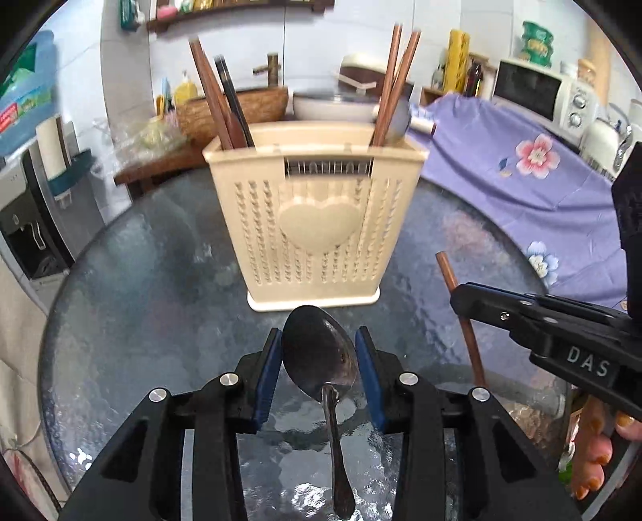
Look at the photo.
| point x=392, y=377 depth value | 8.1 centimeters. |
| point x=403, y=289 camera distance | 26.4 centimeters. |
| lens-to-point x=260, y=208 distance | 15.2 centimeters. |
